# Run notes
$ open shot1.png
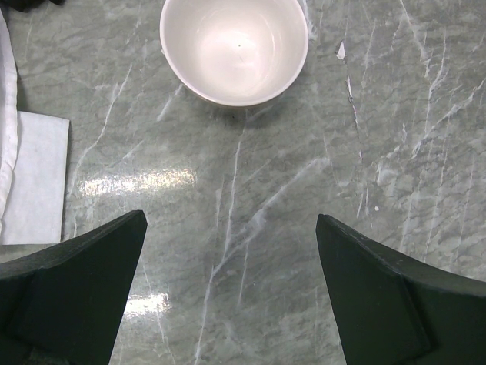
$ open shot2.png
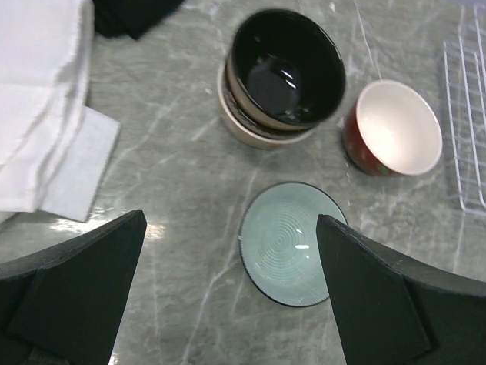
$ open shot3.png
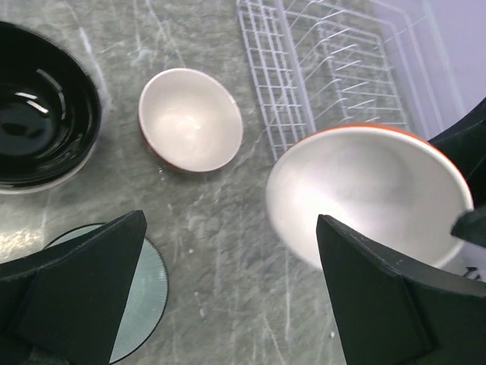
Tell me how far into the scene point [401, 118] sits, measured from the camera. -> Close to 25.6 in.
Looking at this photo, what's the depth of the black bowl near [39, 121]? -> Approximately 9.5 in.
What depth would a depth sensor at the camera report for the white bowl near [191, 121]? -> Somewhere near 14.5 in.
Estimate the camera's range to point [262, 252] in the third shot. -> The camera is 15.7 in from point [262, 252] in the third shot.
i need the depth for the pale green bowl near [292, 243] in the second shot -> Maybe 11.8 in.
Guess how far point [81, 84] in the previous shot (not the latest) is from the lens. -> It's 12.0 in away.
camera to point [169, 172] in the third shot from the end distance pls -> I'd say 10.9 in.
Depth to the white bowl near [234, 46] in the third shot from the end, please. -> The white bowl near [234, 46] in the third shot from the end sits about 11.2 in away.
